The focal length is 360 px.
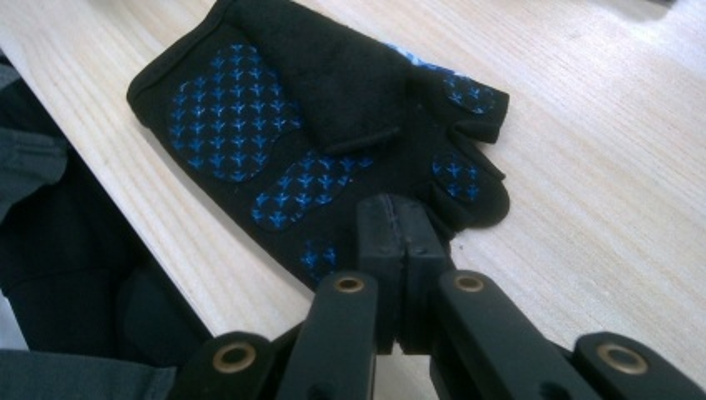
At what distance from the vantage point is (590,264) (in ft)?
0.377

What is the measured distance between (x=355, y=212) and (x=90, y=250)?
21.7cm

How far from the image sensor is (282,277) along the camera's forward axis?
0.375 ft

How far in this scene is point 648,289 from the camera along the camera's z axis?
11.2 centimetres

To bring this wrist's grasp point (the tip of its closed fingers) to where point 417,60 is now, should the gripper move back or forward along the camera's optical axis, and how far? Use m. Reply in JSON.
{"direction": "forward", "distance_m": 0.024}

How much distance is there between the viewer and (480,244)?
0.117 meters

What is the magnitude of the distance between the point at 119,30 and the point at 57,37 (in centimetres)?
2.5

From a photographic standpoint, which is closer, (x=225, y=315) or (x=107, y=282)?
(x=225, y=315)

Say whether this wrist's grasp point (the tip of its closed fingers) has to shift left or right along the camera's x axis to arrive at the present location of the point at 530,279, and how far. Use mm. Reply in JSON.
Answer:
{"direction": "right", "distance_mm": 47}

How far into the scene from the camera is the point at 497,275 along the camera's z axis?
4.48 inches

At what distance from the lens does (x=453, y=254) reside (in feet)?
0.382

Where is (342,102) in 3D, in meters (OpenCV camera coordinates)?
(-0.003, -0.033, 0.125)

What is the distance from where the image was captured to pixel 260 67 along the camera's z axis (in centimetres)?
13.5

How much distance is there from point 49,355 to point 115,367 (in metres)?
0.030

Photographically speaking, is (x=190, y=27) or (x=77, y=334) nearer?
(x=190, y=27)

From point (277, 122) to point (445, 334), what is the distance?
90 mm

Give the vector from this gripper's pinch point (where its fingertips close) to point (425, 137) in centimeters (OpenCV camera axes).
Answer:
(1.7, -2.8, 1.5)

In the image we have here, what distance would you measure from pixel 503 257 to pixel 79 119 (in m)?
0.161

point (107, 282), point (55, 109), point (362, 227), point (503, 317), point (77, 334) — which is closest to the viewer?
point (503, 317)

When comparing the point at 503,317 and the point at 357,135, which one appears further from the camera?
the point at 357,135

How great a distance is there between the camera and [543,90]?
0.451ft

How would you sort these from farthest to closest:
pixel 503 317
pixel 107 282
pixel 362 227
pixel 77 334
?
pixel 107 282 → pixel 77 334 → pixel 362 227 → pixel 503 317

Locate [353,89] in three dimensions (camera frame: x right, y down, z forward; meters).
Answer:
(0.001, -0.038, 0.126)

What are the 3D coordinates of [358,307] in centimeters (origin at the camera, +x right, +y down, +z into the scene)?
(0.1, 1.9, 6.3)

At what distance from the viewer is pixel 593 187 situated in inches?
4.87

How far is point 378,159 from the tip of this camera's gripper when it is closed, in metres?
0.024

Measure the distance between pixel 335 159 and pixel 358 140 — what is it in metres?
0.010
